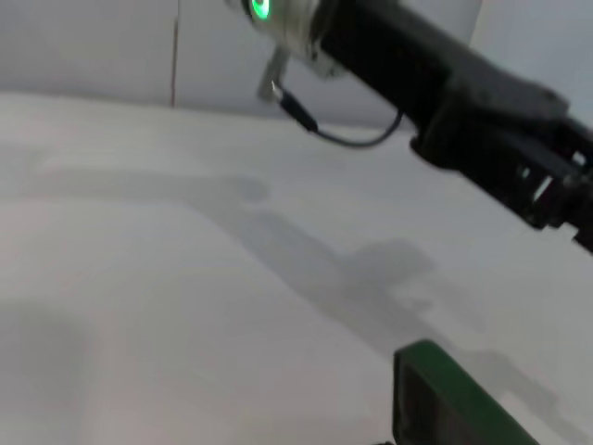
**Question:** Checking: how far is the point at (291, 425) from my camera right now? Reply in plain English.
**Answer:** From the viewpoint of this photo, the point at (291, 425) is 0.309 m away.

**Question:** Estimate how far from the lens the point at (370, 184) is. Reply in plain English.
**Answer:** The camera sees the point at (370, 184) at a depth of 0.610 m.

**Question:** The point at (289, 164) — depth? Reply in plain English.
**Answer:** In camera coordinates, the point at (289, 164) has a depth of 0.615 m.

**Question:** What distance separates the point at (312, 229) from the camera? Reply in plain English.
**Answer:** The scene depth at the point at (312, 229) is 0.504 m.

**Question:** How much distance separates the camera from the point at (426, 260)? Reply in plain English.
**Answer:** Measured from the camera, the point at (426, 260) is 0.495 m away.

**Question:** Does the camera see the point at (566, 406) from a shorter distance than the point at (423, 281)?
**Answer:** yes

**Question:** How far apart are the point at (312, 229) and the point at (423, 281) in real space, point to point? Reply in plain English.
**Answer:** The point at (423, 281) lies at a distance from the point at (312, 229) of about 0.108 m.

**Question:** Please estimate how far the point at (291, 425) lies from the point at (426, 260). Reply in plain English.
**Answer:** The distance from the point at (291, 425) to the point at (426, 260) is 0.233 m.

